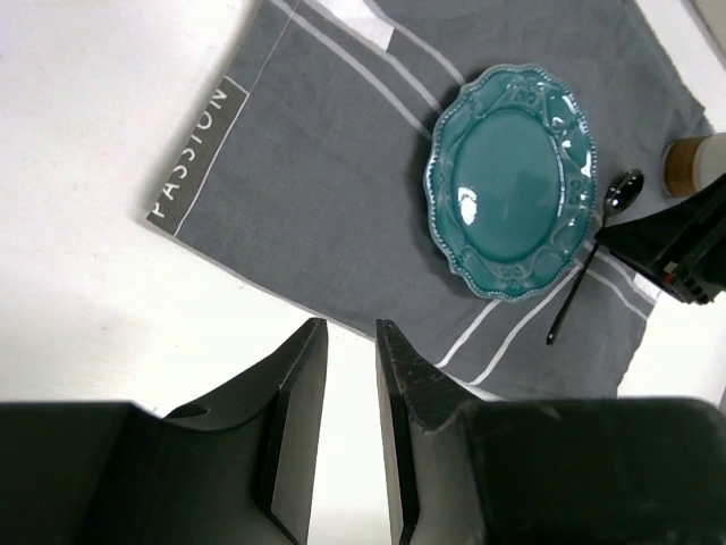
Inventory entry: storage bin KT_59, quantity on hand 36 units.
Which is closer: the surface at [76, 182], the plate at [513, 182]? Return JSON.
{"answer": "surface at [76, 182]"}
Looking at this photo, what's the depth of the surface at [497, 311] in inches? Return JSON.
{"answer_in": 16.6}
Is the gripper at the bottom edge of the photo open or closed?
Partly open
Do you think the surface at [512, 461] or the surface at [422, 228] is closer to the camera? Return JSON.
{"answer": "surface at [512, 461]"}
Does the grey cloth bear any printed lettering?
Yes, the grey cloth bears printed lettering.
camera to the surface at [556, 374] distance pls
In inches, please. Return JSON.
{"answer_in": 18.6}
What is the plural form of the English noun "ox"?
Oxen
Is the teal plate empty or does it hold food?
Empty
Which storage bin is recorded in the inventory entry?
KT_59
